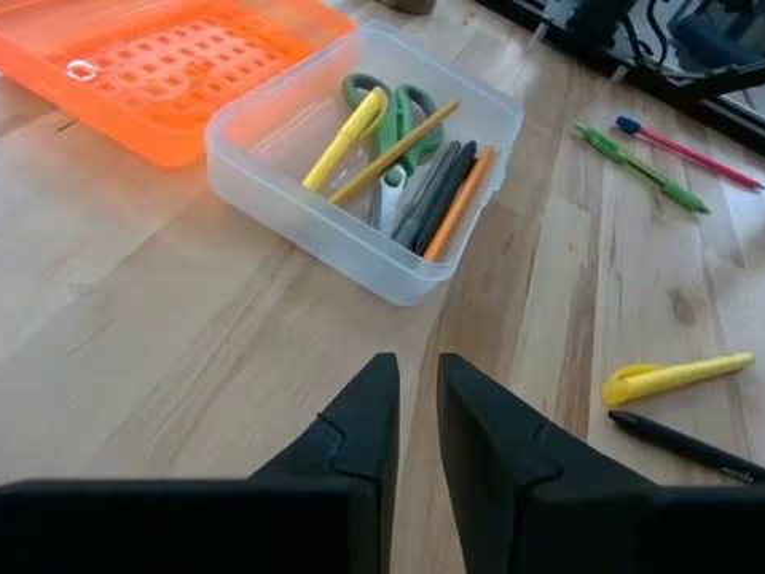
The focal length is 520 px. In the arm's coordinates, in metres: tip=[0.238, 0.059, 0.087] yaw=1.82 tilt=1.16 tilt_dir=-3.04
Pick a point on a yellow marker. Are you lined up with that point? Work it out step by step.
Yellow marker: at (644, 380)
Spot straight below the gripper: (317, 539)
Gap right in the picture ~ 0.166 m
Gap up in the picture ~ 0.095 m
Picture right, in the arm's axes = (cos(yaw), sin(yaw)) = (cos(1.82), sin(1.82)) = (-0.247, 0.969)
Picture up, in the arm's axes = (-sin(yaw), cos(yaw)) = (-0.969, -0.247)
Move = gap right * picture right + gap up * picture up = 0.166 * (-0.247, 0.969) + 0.095 * (-0.969, -0.247) = (-0.133, 0.137) m
New position = tip + move = (0.238, 0.059) + (-0.133, 0.137) = (0.105, 0.196) m
Length of the move = sqrt((-0.133)**2 + 0.137**2) = 0.191 m
Lined up (within 0.02 m)? 0.191 >= 0.02, so no
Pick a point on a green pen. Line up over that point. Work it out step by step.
Green pen: at (601, 142)
Spot straight below the gripper: (317, 539)
Gap right in the picture ~ 0.232 m
Gap up in the picture ~ 0.369 m
Picture right, in the arm's axes = (cos(yaw), sin(yaw)) = (cos(1.82), sin(1.82)) = (-0.247, 0.969)
Picture up, in the arm's axes = (-sin(yaw), cos(yaw)) = (-0.969, -0.247)
Move = gap right * picture right + gap up * picture up = 0.232 * (-0.247, 0.969) + 0.369 * (-0.969, -0.247) = (-0.415, 0.134) m
New position = tip + move = (0.238, 0.059) + (-0.415, 0.134) = (-0.177, 0.193) m
Length of the move = sqrt((-0.415)**2 + 0.134**2) = 0.436 m
Lined up before moving (within 0.02 m)? 0.436 >= 0.02, so no
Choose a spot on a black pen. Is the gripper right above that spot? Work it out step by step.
Black pen: at (636, 424)
Spot straight below the gripper: (317, 539)
Gap right in the picture ~ 0.154 m
Gap up in the picture ~ 0.070 m
Picture right, in the arm's axes = (cos(yaw), sin(yaw)) = (cos(1.82), sin(1.82)) = (-0.247, 0.969)
Picture up, in the arm's axes = (-sin(yaw), cos(yaw)) = (-0.969, -0.247)
Move = gap right * picture right + gap up * picture up = 0.154 * (-0.247, 0.969) + 0.070 * (-0.969, -0.247) = (-0.106, 0.132) m
New position = tip + move = (0.238, 0.059) + (-0.106, 0.132) = (0.132, 0.191) m
Length of the move = sqrt((-0.106)**2 + 0.132**2) = 0.169 m
Lined up (within 0.02 m)? 0.169 >= 0.02, so no
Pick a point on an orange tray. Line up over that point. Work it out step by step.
Orange tray: at (141, 64)
Spot straight below the gripper: (317, 539)
Gap right in the picture ~ -0.134 m
Gap up in the picture ~ 0.247 m
Picture right, in the arm's axes = (cos(yaw), sin(yaw)) = (cos(1.82), sin(1.82)) = (-0.247, 0.969)
Picture up, in the arm's axes = (-sin(yaw), cos(yaw)) = (-0.969, -0.247)
Move = gap right * picture right + gap up * picture up = -0.134 * (-0.247, 0.969) + 0.247 * (-0.969, -0.247) = (-0.206, -0.191) m
New position = tip + move = (0.238, 0.059) + (-0.206, -0.191) = (0.032, -0.132) m
Length of the move = sqrt((-0.206)**2 + (-0.191)**2) = 0.281 m
Lined up before moving (within 0.02 m)? 0.281 >= 0.02, so no
